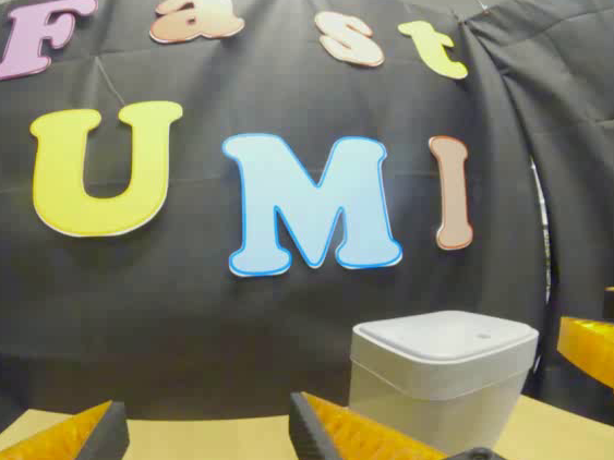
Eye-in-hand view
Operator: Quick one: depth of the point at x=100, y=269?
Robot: It's 62.6 centimetres away.
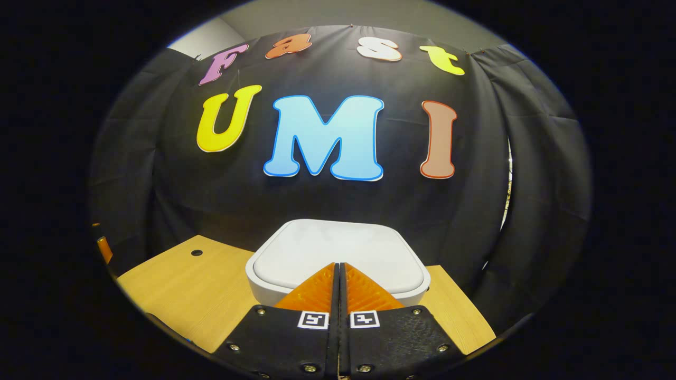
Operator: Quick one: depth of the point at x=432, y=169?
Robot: It's 47.0 centimetres away.
